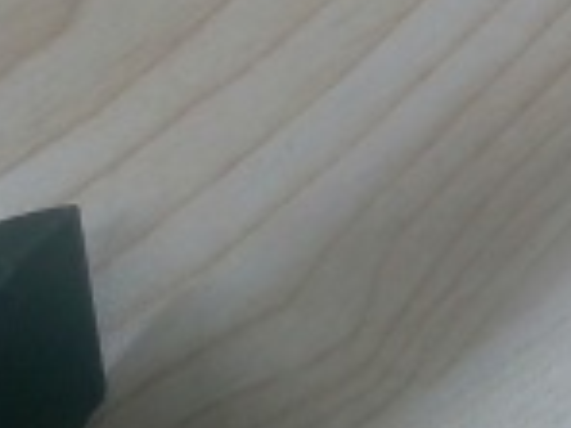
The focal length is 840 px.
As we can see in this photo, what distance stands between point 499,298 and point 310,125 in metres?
0.04

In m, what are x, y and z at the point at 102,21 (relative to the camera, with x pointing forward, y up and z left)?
(0.158, 0.034, 0.032)

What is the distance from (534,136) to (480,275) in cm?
2.7

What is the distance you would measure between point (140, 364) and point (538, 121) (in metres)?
0.08

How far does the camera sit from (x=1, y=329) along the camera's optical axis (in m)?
0.08

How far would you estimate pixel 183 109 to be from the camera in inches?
5.88

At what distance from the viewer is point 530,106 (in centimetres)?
14.3

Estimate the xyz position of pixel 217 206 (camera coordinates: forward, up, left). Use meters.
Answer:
(0.144, 0.001, 0.011)

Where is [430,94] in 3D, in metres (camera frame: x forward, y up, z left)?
(0.145, 0.021, -0.026)

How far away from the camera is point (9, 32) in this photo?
0.16 metres

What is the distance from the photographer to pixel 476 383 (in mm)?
129

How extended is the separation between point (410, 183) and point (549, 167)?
0.02 metres

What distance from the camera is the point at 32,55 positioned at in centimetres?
15.6

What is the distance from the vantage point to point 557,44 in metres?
0.15

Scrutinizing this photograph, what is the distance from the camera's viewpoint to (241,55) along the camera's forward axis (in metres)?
0.15

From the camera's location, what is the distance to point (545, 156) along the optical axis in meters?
0.14
